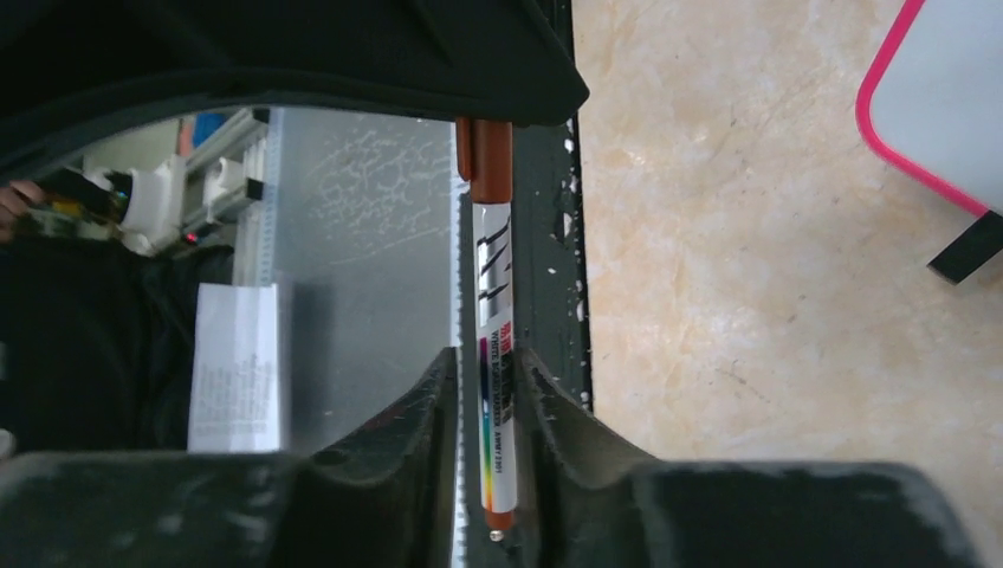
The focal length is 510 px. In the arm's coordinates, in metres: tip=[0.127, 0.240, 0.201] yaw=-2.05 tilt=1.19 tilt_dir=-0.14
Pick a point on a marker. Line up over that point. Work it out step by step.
Marker: pixel (481, 135)
Spot straight below the gripper: (707, 374)
Gap right in the image: about 0.022 m (measured parallel to the ground, though from here the point appears left of the landing spot)
Gap up in the image: about 0.052 m
Image right, in the arm's axes = (cos(yaw), sin(yaw)) = (cos(-2.05), sin(-2.05)) = (-0.461, -0.887)
Image up, in the arm's axes = (-sin(yaw), cos(yaw)) = (0.887, -0.461)
Move = gap right * image right + gap up * image up = 0.022 * (-0.461, -0.887) + 0.052 * (0.887, -0.461) = (0.036, -0.043) m
Goal = tip + move = (0.127, 0.240) + (0.036, -0.043) = (0.163, 0.197) m
Distance to move = sqrt(0.036^2 + (-0.043)^2) = 0.056 m
Lined up already (within 0.02 m)? 0.056 >= 0.02, so no
